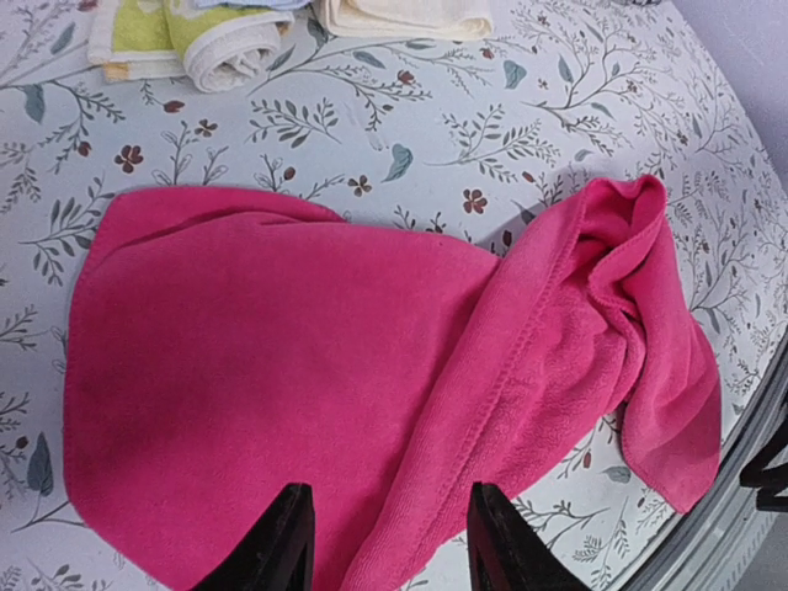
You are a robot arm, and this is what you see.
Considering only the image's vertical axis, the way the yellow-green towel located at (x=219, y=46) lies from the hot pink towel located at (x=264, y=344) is up.
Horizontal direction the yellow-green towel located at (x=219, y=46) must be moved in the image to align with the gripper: right.
